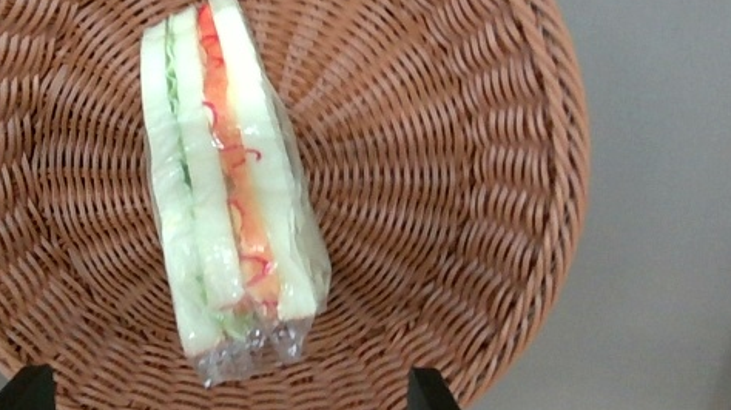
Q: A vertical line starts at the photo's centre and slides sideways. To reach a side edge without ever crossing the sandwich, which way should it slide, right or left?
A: right
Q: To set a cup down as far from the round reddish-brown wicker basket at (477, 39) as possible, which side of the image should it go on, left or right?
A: left
